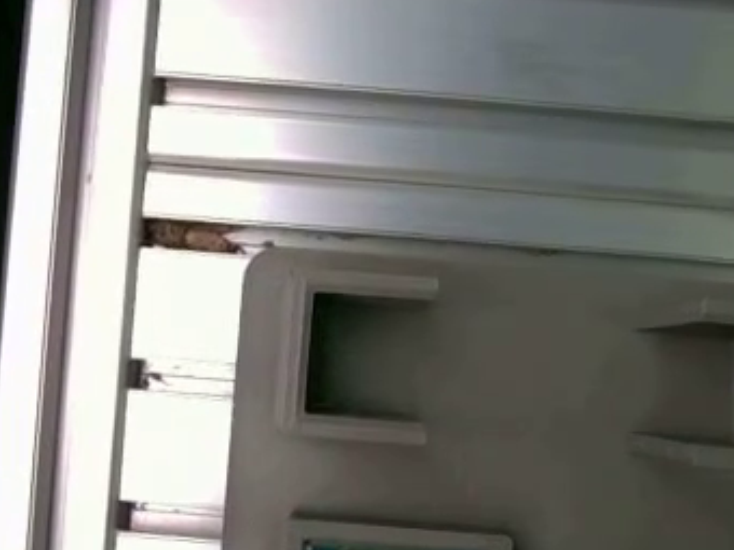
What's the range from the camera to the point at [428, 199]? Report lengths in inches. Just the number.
9.6
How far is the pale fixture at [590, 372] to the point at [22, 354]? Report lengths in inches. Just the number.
6.2
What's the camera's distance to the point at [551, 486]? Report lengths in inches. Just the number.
9.1
